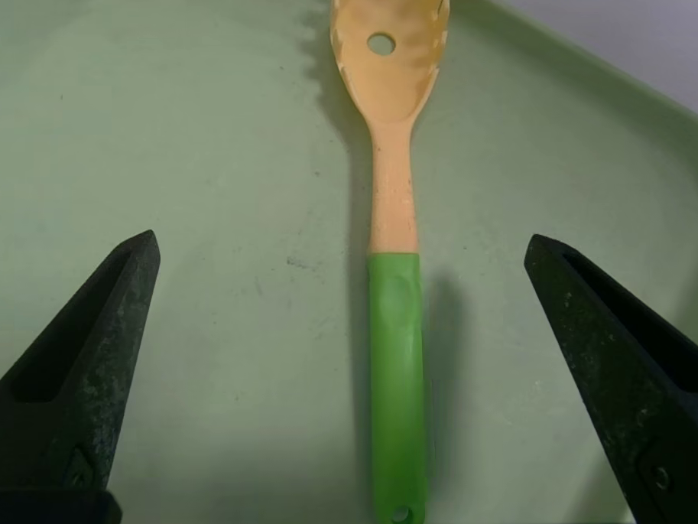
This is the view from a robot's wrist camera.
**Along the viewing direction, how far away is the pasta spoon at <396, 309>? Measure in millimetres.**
approximately 139 millimetres

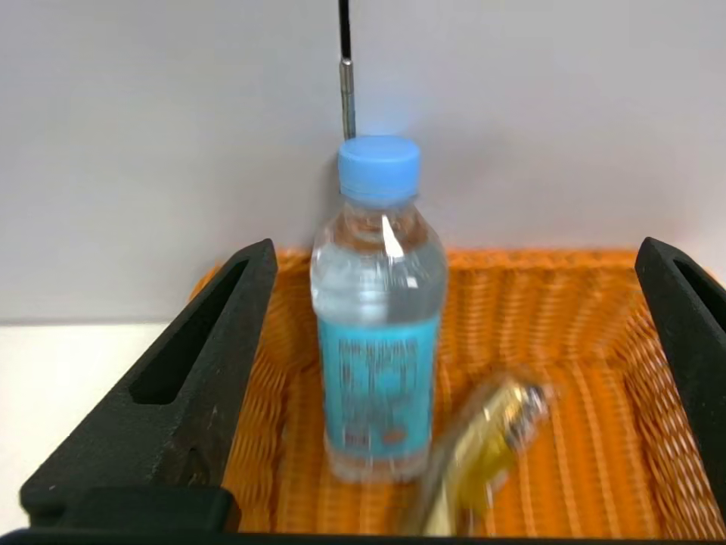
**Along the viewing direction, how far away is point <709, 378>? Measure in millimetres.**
approximately 80 millimetres

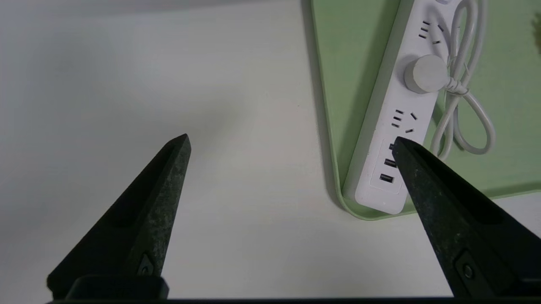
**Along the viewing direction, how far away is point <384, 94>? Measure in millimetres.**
approximately 242 millimetres

